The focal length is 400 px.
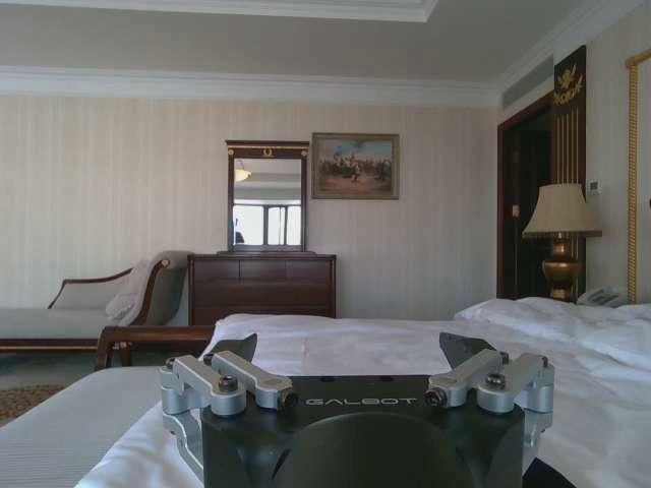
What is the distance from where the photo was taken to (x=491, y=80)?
12.184 feet

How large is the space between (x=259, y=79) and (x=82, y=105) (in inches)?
62.37

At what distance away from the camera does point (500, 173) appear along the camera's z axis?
12.161 feet

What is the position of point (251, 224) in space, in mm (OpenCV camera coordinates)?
(-680, -227, 3607)

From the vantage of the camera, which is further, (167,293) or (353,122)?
(353,122)

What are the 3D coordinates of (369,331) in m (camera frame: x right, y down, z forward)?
(0.141, 0.276, 1.343)

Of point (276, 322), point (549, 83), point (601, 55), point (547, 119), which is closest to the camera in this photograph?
point (276, 322)

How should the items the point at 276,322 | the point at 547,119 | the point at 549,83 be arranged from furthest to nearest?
the point at 547,119 > the point at 549,83 > the point at 276,322

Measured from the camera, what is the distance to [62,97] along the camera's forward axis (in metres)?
3.523

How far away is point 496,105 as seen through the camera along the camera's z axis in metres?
3.787

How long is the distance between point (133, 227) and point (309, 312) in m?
1.774

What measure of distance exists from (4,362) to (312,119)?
323.7 cm

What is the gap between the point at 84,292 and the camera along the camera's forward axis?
132.97 inches

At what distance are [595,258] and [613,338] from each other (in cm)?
166.8

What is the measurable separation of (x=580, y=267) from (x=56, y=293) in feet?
13.426

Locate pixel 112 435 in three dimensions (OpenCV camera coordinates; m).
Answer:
(-0.532, 0.462, 0.985)

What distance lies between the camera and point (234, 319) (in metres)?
1.630

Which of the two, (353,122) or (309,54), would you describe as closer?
(309,54)

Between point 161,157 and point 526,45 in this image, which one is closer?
point 526,45

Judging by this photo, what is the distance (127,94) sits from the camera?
11.701 ft

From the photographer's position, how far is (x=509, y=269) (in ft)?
11.967

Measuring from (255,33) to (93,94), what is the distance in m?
1.686

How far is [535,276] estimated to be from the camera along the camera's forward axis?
3570mm
